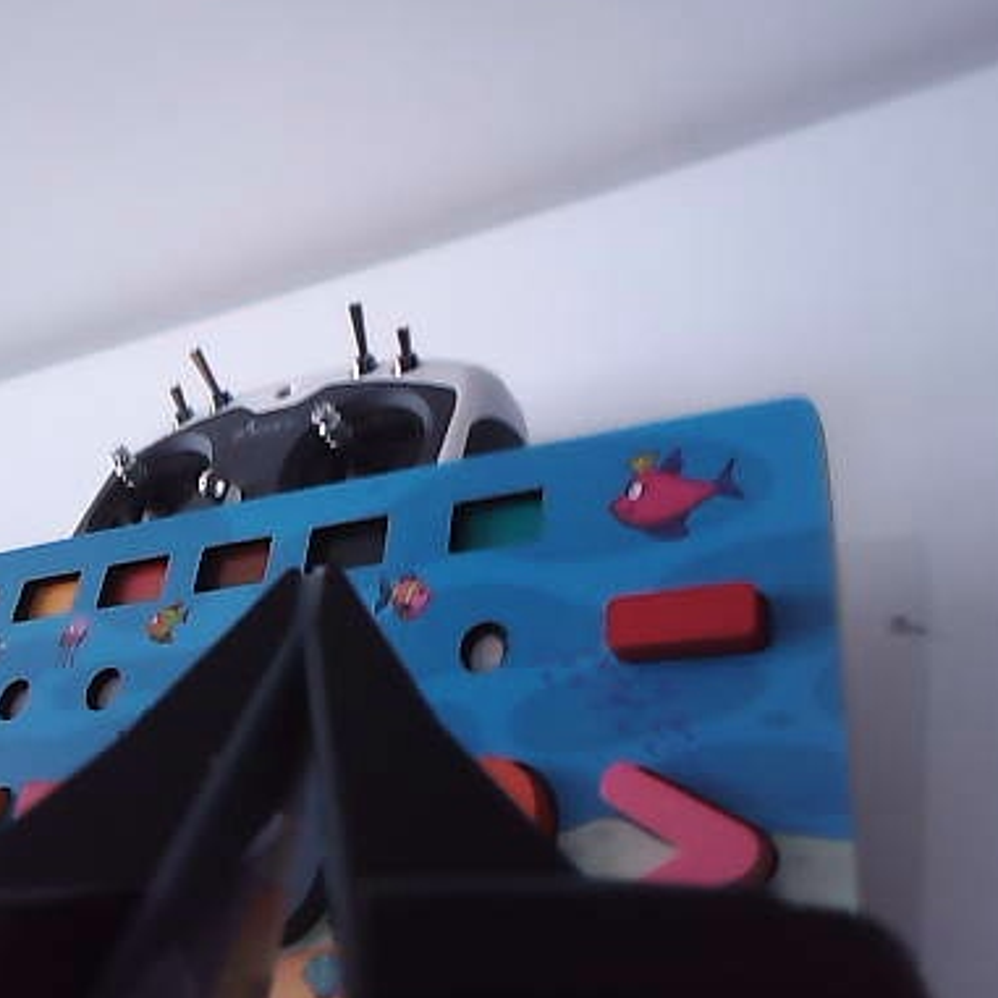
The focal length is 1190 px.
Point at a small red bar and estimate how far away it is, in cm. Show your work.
Position in the image: (708, 619)
Opposite edges: (605, 628), (767, 615)
Apparent size = √((767 - 605)² + (628 - 615)²) = 163 px
Actual size ≈ 3.4 cm
Depth = focal length × actual size / apparent size = 1190 × 3.4 / 163 = 24.8 cm
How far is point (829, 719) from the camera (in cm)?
23.3
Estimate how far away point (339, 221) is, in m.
0.66
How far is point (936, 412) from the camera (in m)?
0.36
